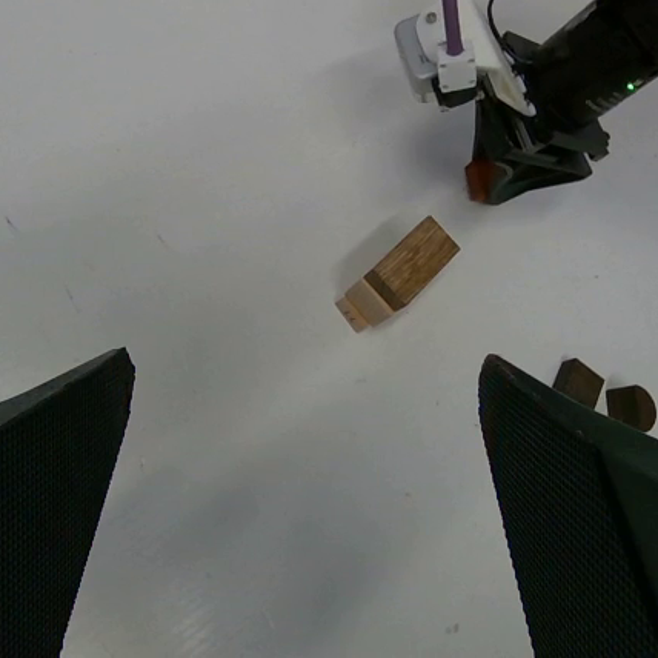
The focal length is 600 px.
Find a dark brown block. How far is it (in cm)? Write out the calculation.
Position in the image: (578, 382)
Edge pixels: (559, 370), (601, 394)
Size in pixels = √((601 − 559)² + (394 − 370)²) = 48 px
True size ≈ 3.4 cm
Distance = focal length × true size / size in pixels = 600 × 3.4 / 48 = 42.5 cm
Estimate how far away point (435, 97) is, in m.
0.325
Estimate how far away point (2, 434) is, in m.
0.093
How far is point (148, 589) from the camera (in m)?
0.319
